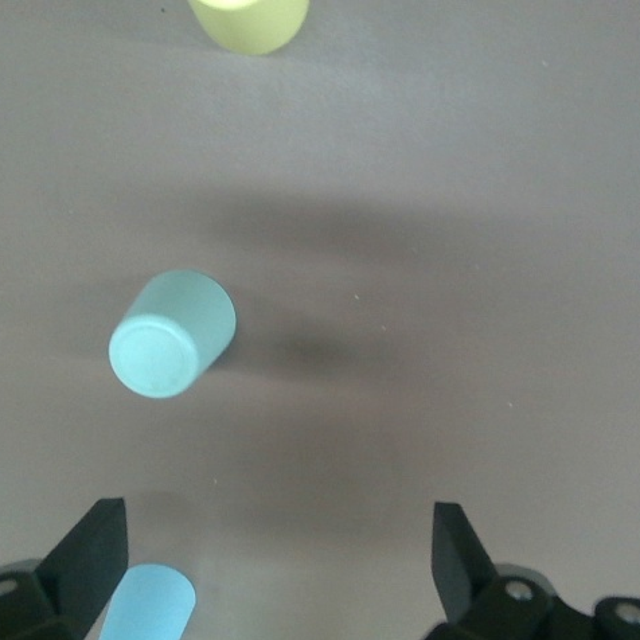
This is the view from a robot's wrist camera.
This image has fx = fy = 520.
How far does the arm still need to advance before the fingertips are even with the blue cup at [176, 328]? Roughly is fine. Answer in a sentence. -> The blue cup at [176, 328] lies ahead of the gripper tips, along the gripper axis, by 157 mm.
How far does the arm still need to advance before the fingertips are even with the yellow cup at [254, 27]? Roughly is fine. Answer in a sentence. -> The yellow cup at [254, 27] lies ahead of the gripper tips, along the gripper axis, by 153 mm.
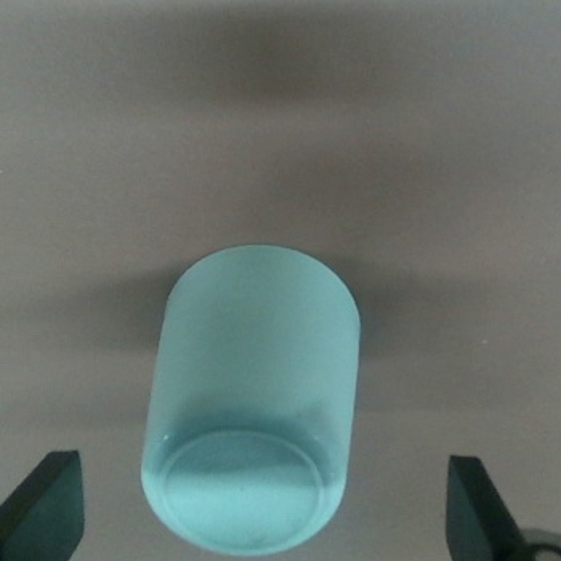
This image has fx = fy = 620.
How far does the arm still need to advance before the fingertips are even with the blue cup? Roughly is fine. Answer in a sentence. -> The blue cup lies ahead of the gripper tips, along the gripper axis, by 12 mm.
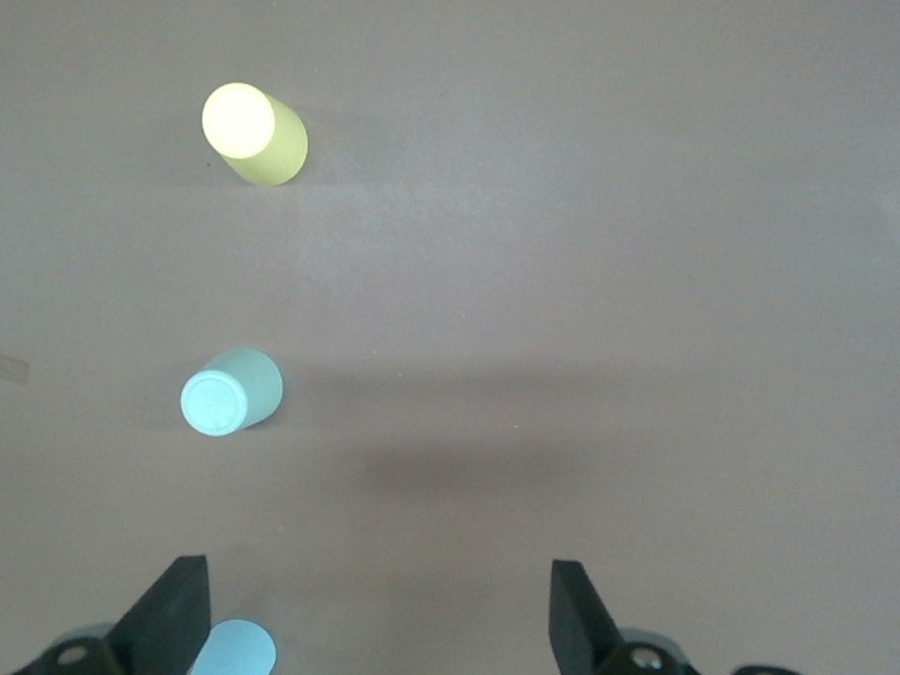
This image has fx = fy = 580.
How far does the arm still need to advance before the fingertips are even with the blue cup at [234, 393]? Roughly is fine. Answer in a sentence. -> The blue cup at [234, 393] lies ahead of the gripper tips, along the gripper axis, by 318 mm.
